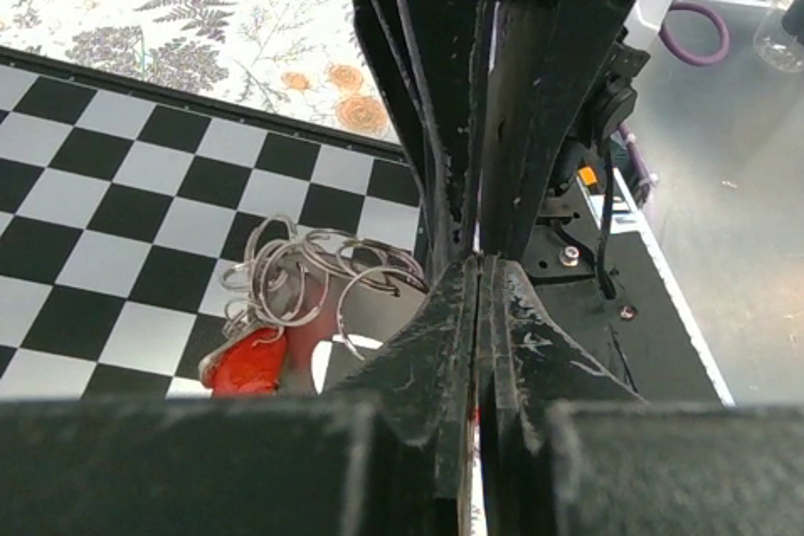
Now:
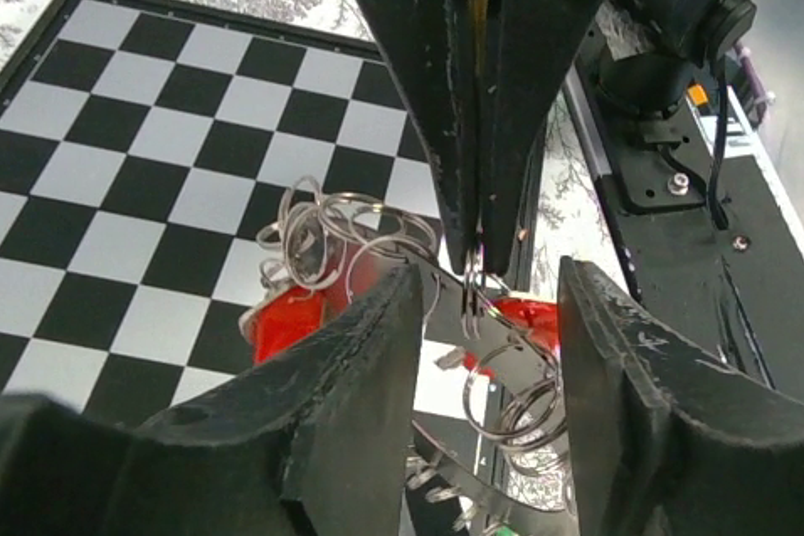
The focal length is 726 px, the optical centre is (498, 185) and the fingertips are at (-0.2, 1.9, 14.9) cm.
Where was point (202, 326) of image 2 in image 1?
[86, 391]
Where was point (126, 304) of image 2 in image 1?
[3, 369]
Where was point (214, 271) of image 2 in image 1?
[103, 334]
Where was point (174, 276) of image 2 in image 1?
[57, 339]
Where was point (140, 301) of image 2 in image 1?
[18, 365]
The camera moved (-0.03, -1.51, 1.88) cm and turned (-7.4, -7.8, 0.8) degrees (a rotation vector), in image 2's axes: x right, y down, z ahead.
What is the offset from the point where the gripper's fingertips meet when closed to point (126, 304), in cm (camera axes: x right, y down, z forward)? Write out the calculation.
Same point in image 1: (3, 369)
Lens distortion: small
With the camera's turn undone = (3, 369) rotated by (7.4, 7.8, -0.8) degrees = (147, 267)
Shift in y = 267 − 304 = -37 px
Pixels from centre = 267 − 185 = 82 px
Depth = (focal length × move down − pixels from centre × move ahead) ÷ shift = (726 × (-1.51) − 82 × 1.88) ÷ (-37) = (-1096.26 − 154.16) ÷ (-37) = -1250.42 ÷ (-37) = 33.8 cm
Right of the camera = (x − centre x) × depth ÷ focal length = (126 − 498) × 33.8 ÷ 726 = -17.3 cm
Down from the camera = (y − centre y) × depth ÷ focal length = (304 − 185) × 33.8 ÷ 726 = 5.5 cm
Offset = (right, down, depth) − fingertips = (-17.3, 5.5, 33.8) − (-0.2, 1.9, 14.9) = (-17.1, 3.6, 18.9) cm
Is that point where the fingertips would close? no
